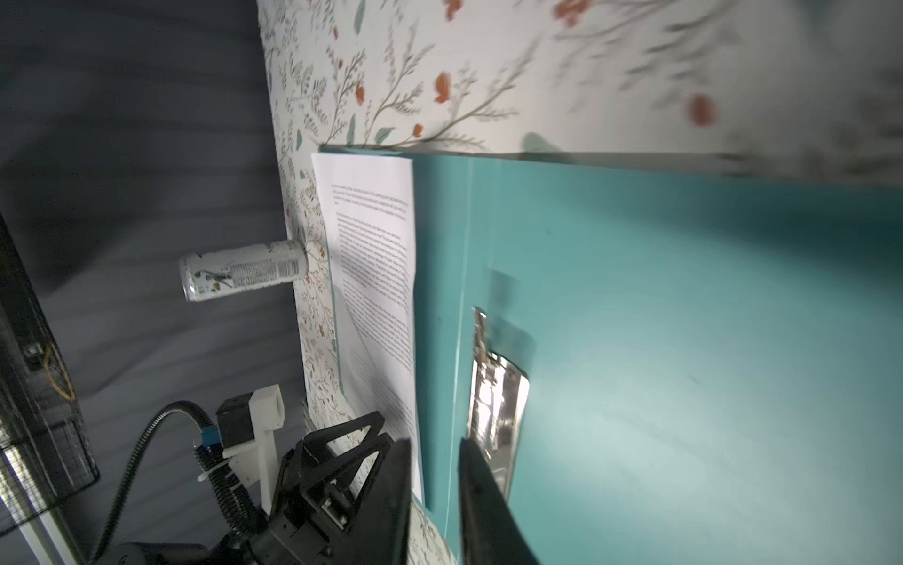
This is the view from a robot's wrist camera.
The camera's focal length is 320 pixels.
Out of the can seen at column 221, row 273 and the metal clip seen at column 500, row 387, closest to the camera is the metal clip.
In reality, the can seen at column 221, row 273 is 0.05 meters wide.
